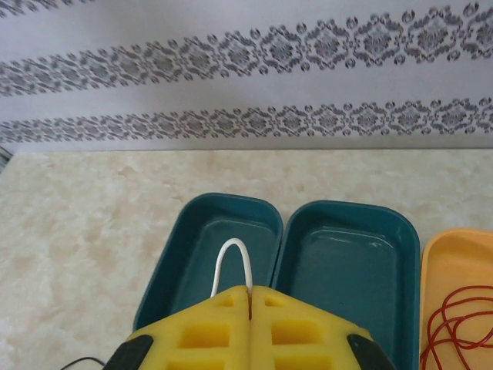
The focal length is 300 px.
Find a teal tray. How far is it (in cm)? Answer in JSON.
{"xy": [348, 260], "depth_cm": 43.1}
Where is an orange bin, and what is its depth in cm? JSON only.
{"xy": [457, 256], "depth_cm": 39.5}
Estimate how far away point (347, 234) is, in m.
0.450
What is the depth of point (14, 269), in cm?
57.1
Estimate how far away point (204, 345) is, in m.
0.073
